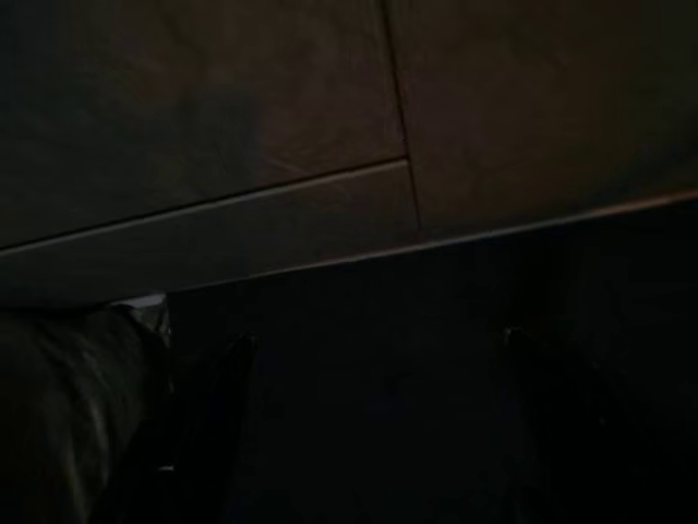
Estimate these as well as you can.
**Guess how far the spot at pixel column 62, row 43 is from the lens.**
Roughly 23.0 cm.

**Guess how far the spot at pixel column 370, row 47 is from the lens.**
Roughly 25.9 cm.

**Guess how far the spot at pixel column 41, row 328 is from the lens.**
Roughly 64.6 cm.

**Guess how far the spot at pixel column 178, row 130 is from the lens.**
Roughly 31.1 cm.

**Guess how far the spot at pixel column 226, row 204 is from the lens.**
Roughly 42.6 cm.

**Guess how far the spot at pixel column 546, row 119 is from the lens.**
Roughly 34.8 cm.

